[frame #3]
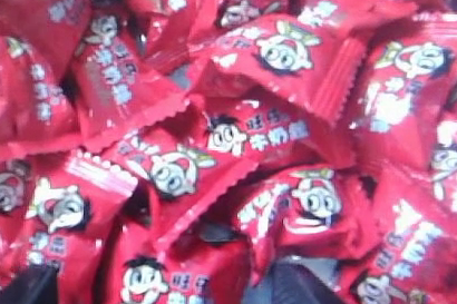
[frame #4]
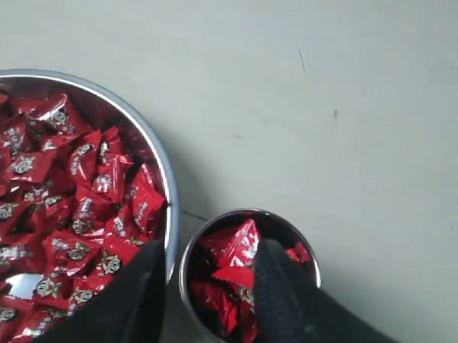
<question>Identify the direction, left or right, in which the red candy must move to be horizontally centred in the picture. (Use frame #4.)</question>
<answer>right</answer>
